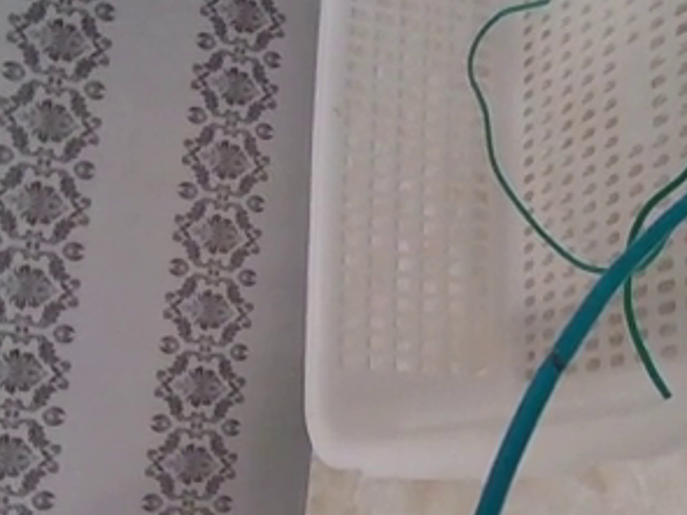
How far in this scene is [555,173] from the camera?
18.27 inches

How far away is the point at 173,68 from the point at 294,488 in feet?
1.125

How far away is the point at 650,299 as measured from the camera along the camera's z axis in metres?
0.389

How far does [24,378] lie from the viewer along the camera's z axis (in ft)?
2.175

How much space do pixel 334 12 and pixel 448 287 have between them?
160 millimetres

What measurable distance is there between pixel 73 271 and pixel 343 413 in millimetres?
318

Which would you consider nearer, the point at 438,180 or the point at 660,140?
the point at 660,140

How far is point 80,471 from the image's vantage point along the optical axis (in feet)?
2.209

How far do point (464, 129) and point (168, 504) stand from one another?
0.376m

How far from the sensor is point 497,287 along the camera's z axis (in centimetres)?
48.6

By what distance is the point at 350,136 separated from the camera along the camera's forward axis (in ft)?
1.596

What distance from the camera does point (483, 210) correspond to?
1.623 feet

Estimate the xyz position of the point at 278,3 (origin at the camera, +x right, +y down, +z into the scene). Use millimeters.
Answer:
(-51, -206, 774)

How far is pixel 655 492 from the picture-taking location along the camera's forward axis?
1.229 feet

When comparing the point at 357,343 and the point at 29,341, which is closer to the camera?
the point at 357,343

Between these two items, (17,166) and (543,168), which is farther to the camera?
(17,166)

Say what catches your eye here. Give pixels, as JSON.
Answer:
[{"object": "white basket", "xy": [399, 429]}]

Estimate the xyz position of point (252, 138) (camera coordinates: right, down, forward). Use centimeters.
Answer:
(-7.1, -9.4, 75.5)
